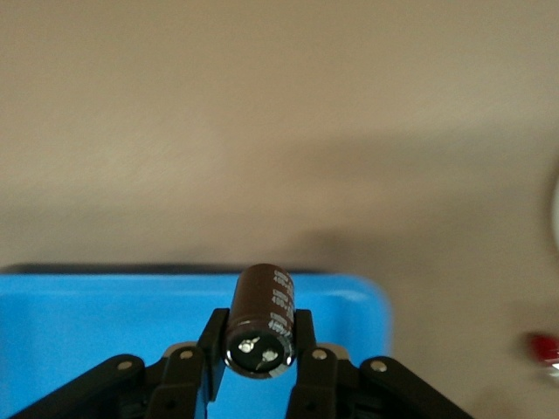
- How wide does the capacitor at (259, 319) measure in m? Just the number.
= 0.03
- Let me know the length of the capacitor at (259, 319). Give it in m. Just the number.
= 0.05
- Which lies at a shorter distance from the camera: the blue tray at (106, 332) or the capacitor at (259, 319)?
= capacitor
